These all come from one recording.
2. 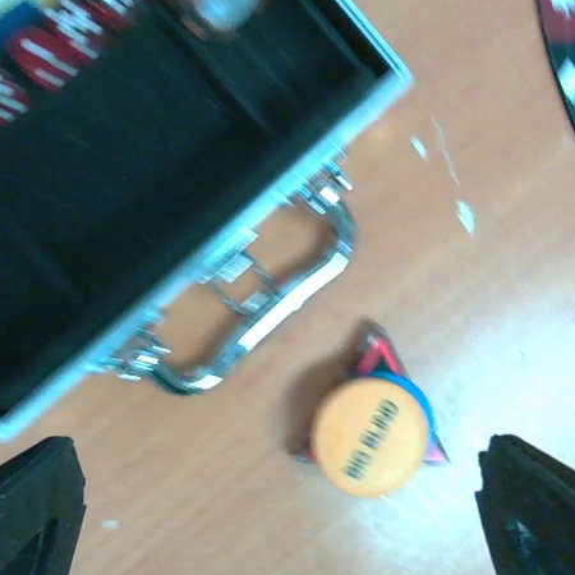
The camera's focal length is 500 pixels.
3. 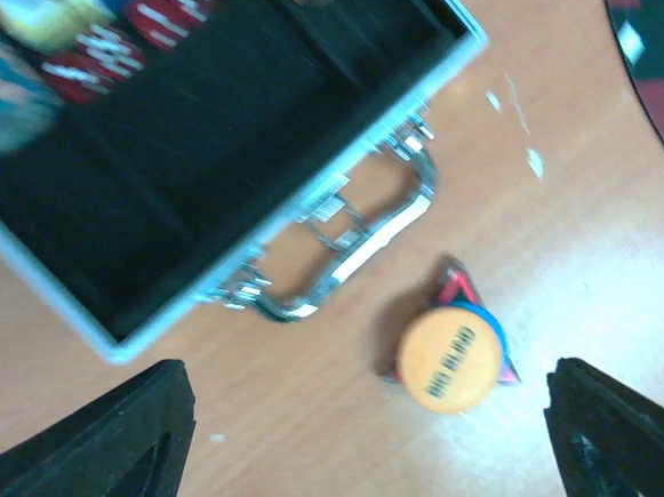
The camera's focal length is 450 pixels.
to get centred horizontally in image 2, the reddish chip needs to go right.
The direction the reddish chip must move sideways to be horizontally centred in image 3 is right.
